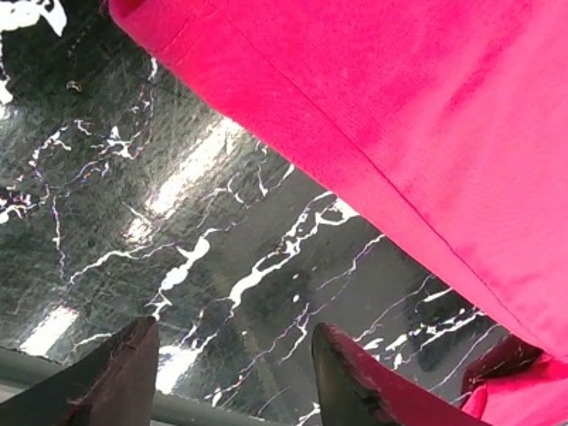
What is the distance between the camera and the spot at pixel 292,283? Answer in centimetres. 25.5 cm
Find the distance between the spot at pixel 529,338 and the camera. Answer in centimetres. 37.0 cm
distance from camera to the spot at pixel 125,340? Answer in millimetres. 118 mm
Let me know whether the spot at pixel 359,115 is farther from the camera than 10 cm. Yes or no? yes
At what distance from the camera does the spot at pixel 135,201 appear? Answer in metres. 0.193 m
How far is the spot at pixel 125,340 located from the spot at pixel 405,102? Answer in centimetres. 13.9 cm
